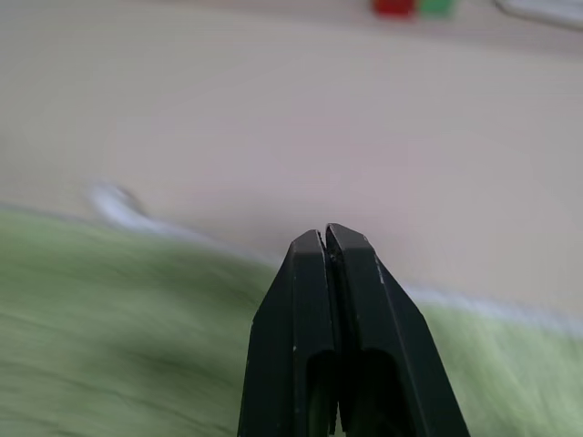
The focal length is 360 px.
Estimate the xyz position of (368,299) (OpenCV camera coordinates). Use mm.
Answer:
(15, 15, 65)

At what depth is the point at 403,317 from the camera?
0.065m

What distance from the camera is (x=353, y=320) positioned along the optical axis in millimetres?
63

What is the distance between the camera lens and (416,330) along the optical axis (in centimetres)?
6.3

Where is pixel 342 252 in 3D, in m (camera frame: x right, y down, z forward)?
(0.012, 0.007, 0.076)

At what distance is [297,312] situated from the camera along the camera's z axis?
0.064m

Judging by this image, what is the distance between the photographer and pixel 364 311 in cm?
6.3

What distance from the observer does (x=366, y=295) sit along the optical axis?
65 millimetres

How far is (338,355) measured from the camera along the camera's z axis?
0.203ft

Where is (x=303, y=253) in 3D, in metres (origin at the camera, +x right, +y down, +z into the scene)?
(0.004, 0.008, 0.079)

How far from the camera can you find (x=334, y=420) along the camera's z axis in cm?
6.4

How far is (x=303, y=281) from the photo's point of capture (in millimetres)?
70
